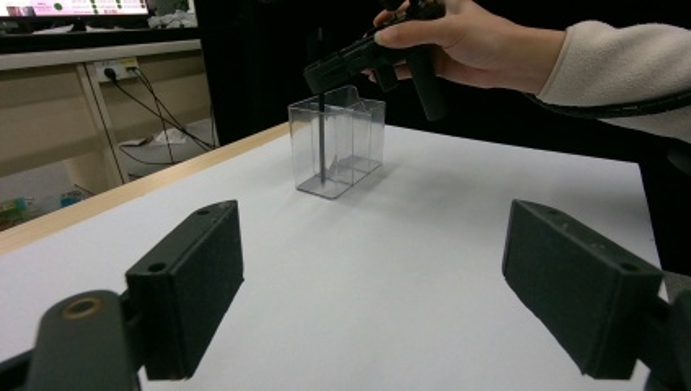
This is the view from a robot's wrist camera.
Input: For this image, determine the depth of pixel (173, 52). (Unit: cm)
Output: Pixel (173, 52) appears at a camera distance of 156.8 cm.
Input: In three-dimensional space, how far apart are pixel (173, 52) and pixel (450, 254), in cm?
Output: In the real scene, pixel (173, 52) and pixel (450, 254) are separated by 166.5 cm, point to point.
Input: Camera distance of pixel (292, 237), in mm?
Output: Seen from the camera, pixel (292, 237) lies at a depth of 341 mm.
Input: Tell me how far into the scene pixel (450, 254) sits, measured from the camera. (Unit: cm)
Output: The estimated depth of pixel (450, 254) from the camera is 31.8 cm.
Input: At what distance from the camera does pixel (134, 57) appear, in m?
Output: The range from the camera to pixel (134, 57) is 1.446 m.
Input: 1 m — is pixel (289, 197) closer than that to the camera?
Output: yes
